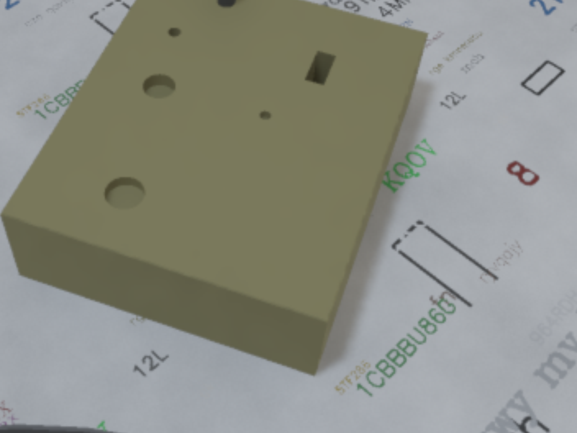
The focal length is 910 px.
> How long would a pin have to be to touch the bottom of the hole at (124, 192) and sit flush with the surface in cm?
0.5 centimeters.
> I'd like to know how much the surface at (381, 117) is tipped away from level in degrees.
0°.
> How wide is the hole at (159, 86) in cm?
1.2 centimeters.
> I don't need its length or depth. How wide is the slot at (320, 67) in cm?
0.8 centimeters.
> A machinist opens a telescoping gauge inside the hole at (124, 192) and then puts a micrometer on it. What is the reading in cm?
1.4 centimeters.
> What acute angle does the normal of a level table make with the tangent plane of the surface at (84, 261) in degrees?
0°.
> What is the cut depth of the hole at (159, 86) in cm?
0.6 centimeters.
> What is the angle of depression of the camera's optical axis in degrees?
54°.
